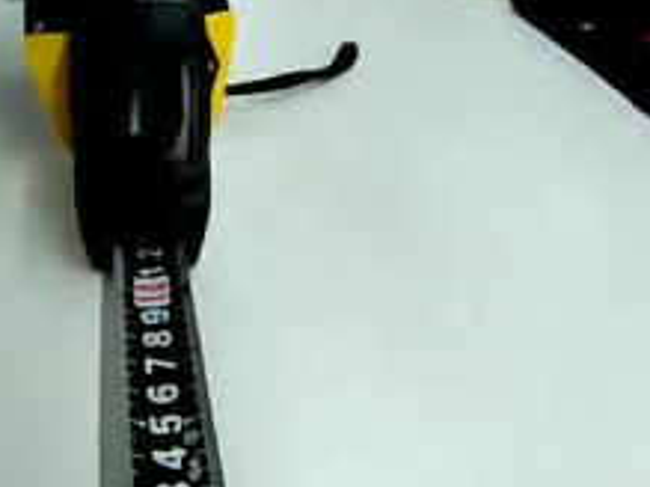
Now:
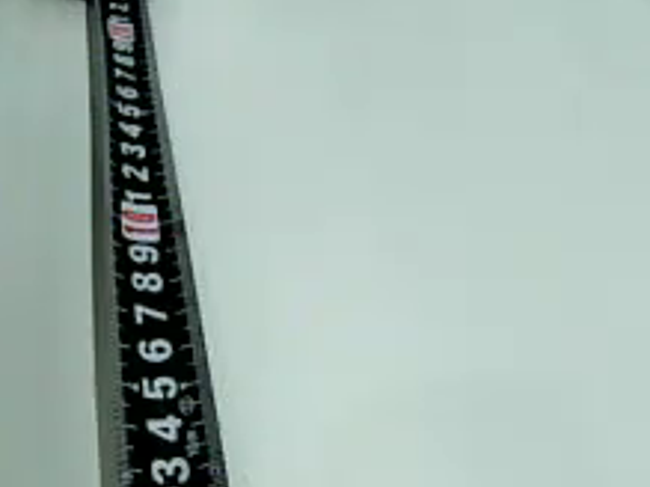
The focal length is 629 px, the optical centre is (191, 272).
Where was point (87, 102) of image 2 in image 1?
[103, 444]
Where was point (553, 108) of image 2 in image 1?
out of view
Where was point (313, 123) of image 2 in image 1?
out of view
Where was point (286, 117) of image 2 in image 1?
[366, 481]
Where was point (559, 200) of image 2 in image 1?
out of view
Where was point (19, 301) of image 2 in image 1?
out of view
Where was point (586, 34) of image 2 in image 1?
out of view
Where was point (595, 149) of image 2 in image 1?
out of view
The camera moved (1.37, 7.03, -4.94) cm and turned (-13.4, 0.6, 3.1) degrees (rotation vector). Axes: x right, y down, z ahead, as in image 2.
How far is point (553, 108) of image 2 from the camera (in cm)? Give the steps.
In image 1: out of view, so can't triangulate
Depth ≈ 22.4 cm
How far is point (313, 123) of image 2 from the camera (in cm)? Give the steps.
In image 1: out of view, so can't triangulate
Depth ≈ 21.4 cm
